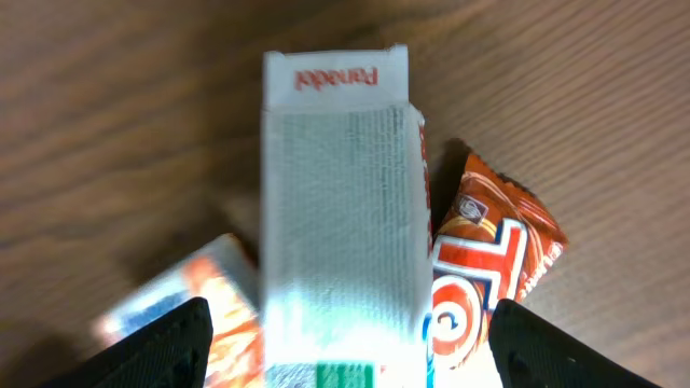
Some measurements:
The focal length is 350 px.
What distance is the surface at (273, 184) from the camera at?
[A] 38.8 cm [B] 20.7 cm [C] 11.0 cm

C

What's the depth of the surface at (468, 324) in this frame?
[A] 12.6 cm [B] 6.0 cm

A

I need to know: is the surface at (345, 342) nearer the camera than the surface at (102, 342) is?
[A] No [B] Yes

B

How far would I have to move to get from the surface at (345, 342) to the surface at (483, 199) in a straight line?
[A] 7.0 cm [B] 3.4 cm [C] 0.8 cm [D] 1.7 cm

A

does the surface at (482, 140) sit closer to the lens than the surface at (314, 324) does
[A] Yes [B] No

B

